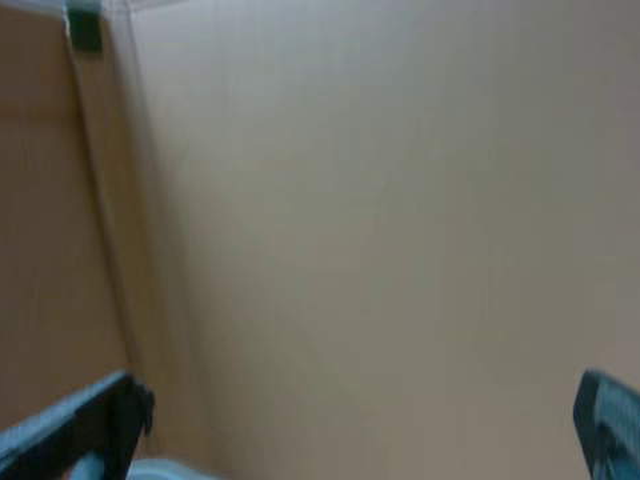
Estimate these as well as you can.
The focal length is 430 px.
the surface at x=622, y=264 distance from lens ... 42.5 centimeters
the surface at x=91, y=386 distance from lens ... 60.4 centimeters
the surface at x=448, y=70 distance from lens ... 46.5 centimeters
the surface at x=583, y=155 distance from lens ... 42.0 centimeters
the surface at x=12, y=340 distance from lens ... 52.8 centimeters
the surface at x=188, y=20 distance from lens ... 60.8 centimeters
